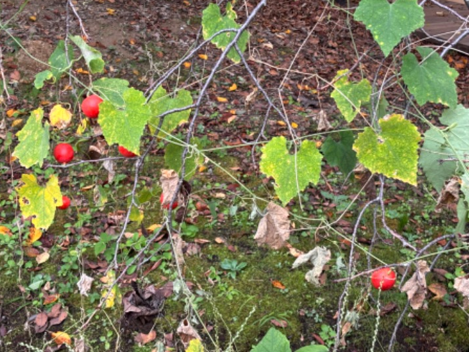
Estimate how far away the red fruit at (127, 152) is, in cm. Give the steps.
Edges: (117, 146), (135, 156)
Physical size ≈ 4.9 cm
Size in the image = √((135 − 117)² + (156 − 146)²) = 21 px
Focal length ≈ 530 px
Distance = focal length × physical size / size in the image = 530 × 4.9 / 21 = 123.7 cm
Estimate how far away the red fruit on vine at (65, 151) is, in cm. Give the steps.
Edges: (53, 153), (74, 153)
Physical size ≈ 5.8 cm
Size in the image = 74 − 53 = 21 px
Distance = focal length × physical size / size in the image = 530 × 5.8 / 21 = 146.4 cm
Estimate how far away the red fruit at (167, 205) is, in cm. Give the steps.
Edges: (159, 196), (177, 206)
Physical size ≈ 5.1 cm
Size in the image = √((177 − 159)² + (206 − 196)²) = 21 px
Distance = focal length × physical size / size in the image = 530 × 5.1 / 21 = 128.7 cm
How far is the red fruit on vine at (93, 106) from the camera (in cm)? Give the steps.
Edges: (95, 94), (87, 117)
Physical size ≈ 5.7 cm
Size in the image = √((95 − 87)² + (117 − 94)²) = 24 px
Distance = focal length × physical size / size in the image = 530 × 5.7 / 24 = 125.9 cm
